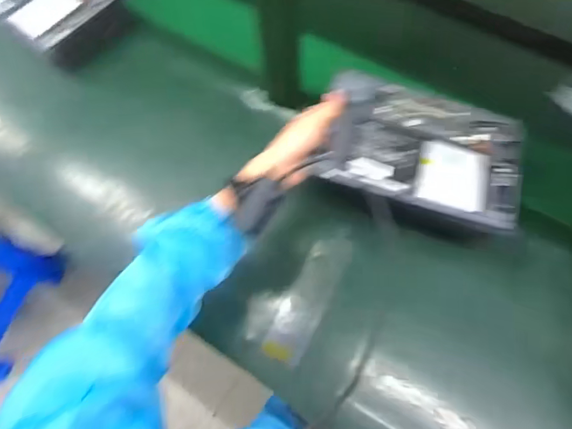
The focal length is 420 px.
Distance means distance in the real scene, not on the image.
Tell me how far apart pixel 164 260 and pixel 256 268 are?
20.4cm

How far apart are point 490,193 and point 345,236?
19.7 centimetres

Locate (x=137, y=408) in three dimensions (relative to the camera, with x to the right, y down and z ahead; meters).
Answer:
(-0.118, 0.155, 0.342)

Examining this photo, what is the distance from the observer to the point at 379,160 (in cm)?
51.5

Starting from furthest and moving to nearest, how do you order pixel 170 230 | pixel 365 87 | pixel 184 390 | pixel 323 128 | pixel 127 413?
pixel 184 390, pixel 365 87, pixel 323 128, pixel 170 230, pixel 127 413

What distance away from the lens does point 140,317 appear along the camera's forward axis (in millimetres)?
415

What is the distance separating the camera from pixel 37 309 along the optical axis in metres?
1.335

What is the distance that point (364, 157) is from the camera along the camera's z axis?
518mm

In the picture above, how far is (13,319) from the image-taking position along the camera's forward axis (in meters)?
1.279

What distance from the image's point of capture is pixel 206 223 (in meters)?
0.448

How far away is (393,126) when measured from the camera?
53.4 cm

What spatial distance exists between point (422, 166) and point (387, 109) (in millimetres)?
93

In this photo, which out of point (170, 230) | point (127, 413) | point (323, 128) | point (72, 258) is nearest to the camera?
point (127, 413)

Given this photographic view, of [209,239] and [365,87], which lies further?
[365,87]

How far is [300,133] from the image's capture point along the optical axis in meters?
0.495

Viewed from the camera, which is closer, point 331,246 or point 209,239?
point 209,239

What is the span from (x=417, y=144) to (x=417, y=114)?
0.175 feet

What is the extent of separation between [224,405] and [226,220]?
0.917 m

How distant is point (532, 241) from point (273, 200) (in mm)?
355

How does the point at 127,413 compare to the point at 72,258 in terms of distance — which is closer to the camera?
the point at 127,413

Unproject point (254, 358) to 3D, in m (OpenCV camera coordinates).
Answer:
(-0.039, 0.179, 0.526)

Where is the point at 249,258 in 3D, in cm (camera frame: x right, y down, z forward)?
(-5.3, 6.5, 62.2)

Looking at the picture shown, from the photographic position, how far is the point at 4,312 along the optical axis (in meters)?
1.255
